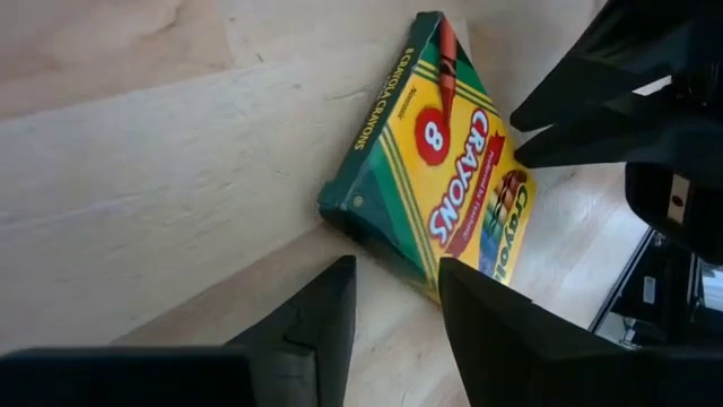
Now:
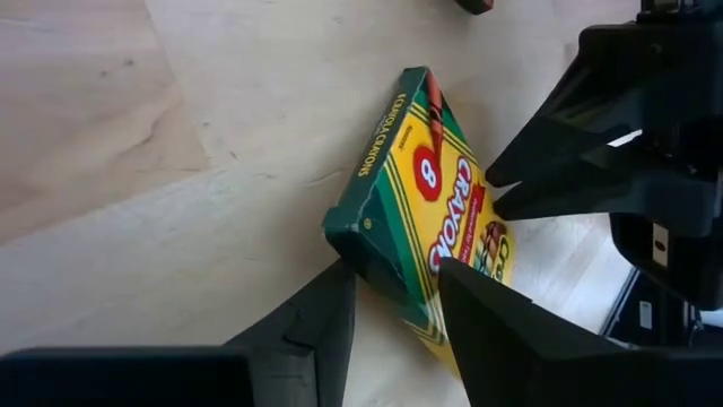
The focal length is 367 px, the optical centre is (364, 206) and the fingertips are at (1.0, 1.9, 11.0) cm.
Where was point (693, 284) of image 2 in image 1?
[709, 239]
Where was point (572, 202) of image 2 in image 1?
[598, 151]
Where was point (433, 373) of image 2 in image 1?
[439, 317]
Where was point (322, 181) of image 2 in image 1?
[348, 99]
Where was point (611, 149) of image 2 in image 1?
[638, 98]
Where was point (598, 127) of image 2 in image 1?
[636, 66]
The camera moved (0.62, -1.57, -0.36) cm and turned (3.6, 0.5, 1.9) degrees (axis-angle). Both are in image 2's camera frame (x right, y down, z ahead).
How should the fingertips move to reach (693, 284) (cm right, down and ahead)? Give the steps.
Match in image 1: (709, 239)
Lens distortion: small
Without the rotation = (709, 239) rotated by (-3.6, -0.5, -1.9) degrees = (707, 251)
Shift in y = 251 - 284 = -33 px
Pixels from centre = 251 - 206 = 45 px
Depth = (focal length × move down - pixels from centre × move ahead) / shift = (367 × (-1.57) - 45 × (-0.36)) / (-33) = (-576.19 - (-16.2)) / (-33) = -559.99 / (-33) = 17.0 cm
Right of the camera ≈ 15.4 cm
Down from the camera ≈ 3.6 cm
From the fingertips = (right, down, depth) - fingertips = (15.4, 3.6, 17.0) - (1.0, 1.9, 11.0) = (14.4, 1.7, 6.0) cm
If I closed now, would that point be between the fingertips? no
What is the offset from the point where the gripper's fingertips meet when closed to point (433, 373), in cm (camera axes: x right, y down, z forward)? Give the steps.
Match in image 1: (439, 317)
Lens distortion: small
Without the rotation = (439, 317) rotated by (-3.6, -0.5, -1.9) degrees = (441, 340)
Shift in y = 340 - 373 = -33 px
Pixels from centre = 340 - 206 = 134 px
Depth = (focal length × move down - pixels from centre × move ahead) / shift = (367 × (-1.57) - 134 × (-0.36)) / (-33) = (-576.19 - (-48.24)) / (-33) = -527.95 / (-33) = 16.0 cm
Right of the camera = (x - centre x) × depth / focal length = (433 - 364) × 16.0 / 367 = 3.0 cm
Down from the camera = (y - centre y) × depth / focal length = (373 - 206) × 16.0 / 367 = 7.3 cm
From the fingertips = (right, down, depth) - fingertips = (3.0, 7.3, 16.0) - (1.0, 1.9, 11.0) = (2.0, 5.4, 5.0) cm
If I closed now, would that point be between the fingertips? no
